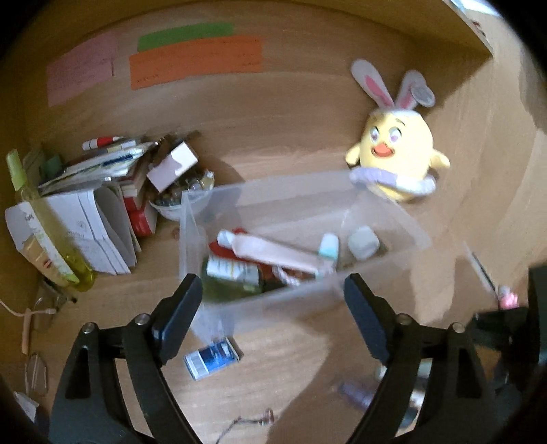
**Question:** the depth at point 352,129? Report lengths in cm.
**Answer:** approximately 39.0cm

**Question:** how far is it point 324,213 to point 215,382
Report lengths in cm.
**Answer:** approximately 28.4cm

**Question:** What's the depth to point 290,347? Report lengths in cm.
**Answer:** approximately 18.1cm

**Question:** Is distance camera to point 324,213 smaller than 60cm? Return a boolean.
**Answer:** true

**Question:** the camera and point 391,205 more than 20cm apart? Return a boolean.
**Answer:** true

